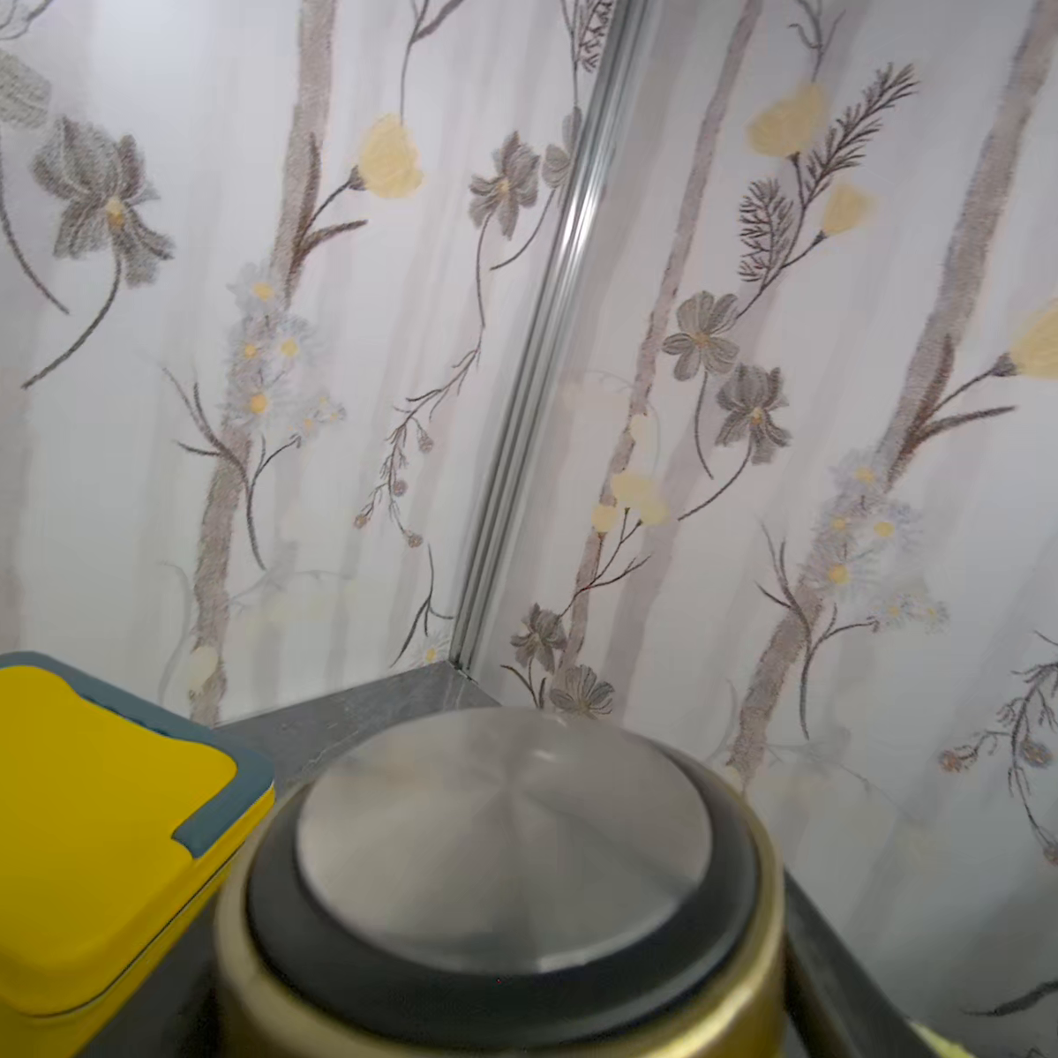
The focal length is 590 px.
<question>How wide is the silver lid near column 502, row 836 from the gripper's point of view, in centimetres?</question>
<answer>5.1 centimetres</answer>
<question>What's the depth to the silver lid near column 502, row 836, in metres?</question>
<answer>0.072 metres</answer>
